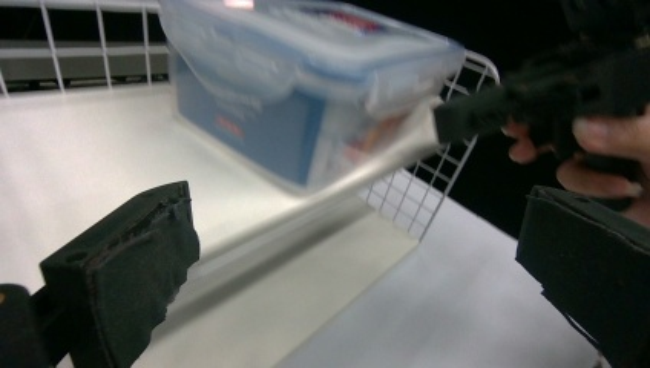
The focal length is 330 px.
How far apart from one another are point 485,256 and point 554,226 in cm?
44.9

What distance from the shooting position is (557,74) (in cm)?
20.2

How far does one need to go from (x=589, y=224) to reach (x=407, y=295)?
34.7cm

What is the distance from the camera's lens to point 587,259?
6.9 centimetres

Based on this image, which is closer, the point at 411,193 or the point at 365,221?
the point at 365,221

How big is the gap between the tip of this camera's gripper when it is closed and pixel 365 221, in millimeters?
355

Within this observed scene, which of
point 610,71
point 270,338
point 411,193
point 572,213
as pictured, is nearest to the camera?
point 572,213

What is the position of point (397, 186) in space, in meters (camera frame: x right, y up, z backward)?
(0.125, -0.003, -0.576)

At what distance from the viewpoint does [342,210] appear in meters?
0.469

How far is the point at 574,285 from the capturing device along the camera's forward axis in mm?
73

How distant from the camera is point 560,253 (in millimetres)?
75

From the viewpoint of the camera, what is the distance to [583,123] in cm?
18.3

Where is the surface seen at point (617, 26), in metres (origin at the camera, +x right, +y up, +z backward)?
(0.167, 0.090, -0.190)

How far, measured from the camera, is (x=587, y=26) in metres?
0.206

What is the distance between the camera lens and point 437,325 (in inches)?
14.41

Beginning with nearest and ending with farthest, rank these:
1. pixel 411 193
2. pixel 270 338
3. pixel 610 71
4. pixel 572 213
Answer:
pixel 572 213, pixel 610 71, pixel 270 338, pixel 411 193

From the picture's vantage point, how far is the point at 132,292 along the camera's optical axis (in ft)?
0.213

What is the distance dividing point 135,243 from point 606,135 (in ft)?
0.740

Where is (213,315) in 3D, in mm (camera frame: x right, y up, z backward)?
(-102, -120, -304)

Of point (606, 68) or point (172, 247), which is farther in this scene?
point (606, 68)

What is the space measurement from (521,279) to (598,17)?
363 mm

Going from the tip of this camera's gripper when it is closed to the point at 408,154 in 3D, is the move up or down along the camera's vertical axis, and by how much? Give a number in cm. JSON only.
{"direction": "up", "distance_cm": 3.0}

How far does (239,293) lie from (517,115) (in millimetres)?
280

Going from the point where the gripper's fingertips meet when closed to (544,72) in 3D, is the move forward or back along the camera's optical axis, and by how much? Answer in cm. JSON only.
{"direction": "forward", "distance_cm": 8.9}

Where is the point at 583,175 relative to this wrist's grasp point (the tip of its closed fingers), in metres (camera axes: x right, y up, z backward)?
(0.162, 0.013, -0.106)

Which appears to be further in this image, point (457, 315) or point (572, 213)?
point (457, 315)

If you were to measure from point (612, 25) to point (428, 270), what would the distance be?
0.316 meters
